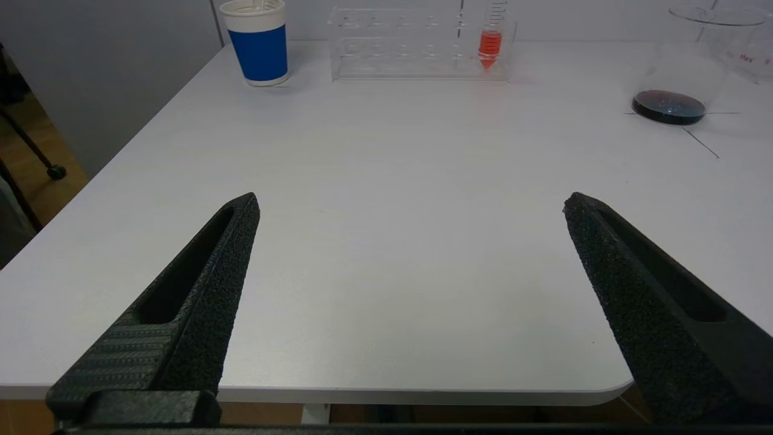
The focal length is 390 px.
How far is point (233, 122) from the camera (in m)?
0.440
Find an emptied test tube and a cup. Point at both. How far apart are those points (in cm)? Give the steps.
Emptied test tube: pixel (490, 50), depth ~ 50.6 cm
Cup: pixel (256, 25), depth ~ 46.0 cm
Gap in the image plane ~ 29.0 cm
Depth gap = 50.6 - 46.0 = 4.6 cm
Straight-line distance = sqrt(gap in the image plane**2 + depth gap**2) = sqrt(29.0**2 + 4.6**2) = 29.4 cm
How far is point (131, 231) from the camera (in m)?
0.306
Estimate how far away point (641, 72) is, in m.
0.549
